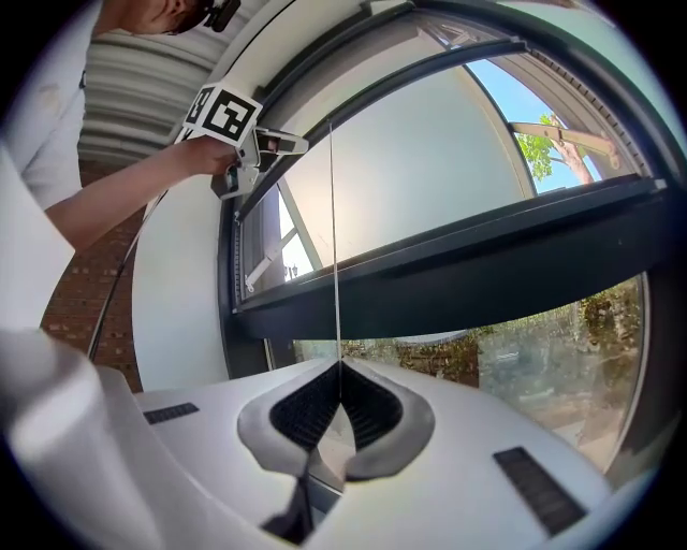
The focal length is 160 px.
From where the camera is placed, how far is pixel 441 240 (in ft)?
0.414

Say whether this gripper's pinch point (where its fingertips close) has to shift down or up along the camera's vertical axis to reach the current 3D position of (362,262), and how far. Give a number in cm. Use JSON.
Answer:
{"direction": "up", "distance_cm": 6.8}

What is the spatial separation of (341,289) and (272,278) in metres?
0.410

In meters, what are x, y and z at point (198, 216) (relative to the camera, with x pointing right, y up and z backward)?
(-0.463, 0.192, -0.399)

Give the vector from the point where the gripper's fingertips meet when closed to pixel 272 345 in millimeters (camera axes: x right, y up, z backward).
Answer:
(-212, -161, -351)

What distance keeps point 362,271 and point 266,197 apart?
623mm

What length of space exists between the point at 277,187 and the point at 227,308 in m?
0.552

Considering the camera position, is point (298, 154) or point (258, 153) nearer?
point (258, 153)

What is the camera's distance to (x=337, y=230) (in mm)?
603

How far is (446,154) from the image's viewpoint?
14.01 inches

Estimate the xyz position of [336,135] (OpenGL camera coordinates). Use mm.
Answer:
(-23, 501, -472)

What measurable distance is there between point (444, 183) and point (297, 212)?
1.823 ft

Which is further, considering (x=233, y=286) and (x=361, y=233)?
(x=361, y=233)

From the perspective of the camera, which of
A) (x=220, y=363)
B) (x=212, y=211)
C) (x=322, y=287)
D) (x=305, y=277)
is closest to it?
(x=322, y=287)

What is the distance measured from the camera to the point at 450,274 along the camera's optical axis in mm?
134

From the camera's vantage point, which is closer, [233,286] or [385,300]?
[385,300]

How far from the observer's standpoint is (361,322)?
189 mm

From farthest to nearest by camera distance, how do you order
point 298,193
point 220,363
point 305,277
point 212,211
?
point 298,193 → point 212,211 → point 220,363 → point 305,277

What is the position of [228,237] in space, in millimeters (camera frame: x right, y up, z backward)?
(-362, 121, -443)

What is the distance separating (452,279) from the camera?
0.436ft

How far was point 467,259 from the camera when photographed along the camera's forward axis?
0.124 m

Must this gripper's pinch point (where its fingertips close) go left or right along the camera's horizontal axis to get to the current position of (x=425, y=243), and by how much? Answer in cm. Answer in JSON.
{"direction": "right", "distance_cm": 8.1}

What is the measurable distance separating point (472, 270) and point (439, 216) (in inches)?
15.68

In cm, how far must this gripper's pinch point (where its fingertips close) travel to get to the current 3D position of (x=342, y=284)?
10.0

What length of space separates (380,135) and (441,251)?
51.7cm

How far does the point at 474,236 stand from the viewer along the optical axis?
0.360 feet

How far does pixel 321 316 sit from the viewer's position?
0.737 ft
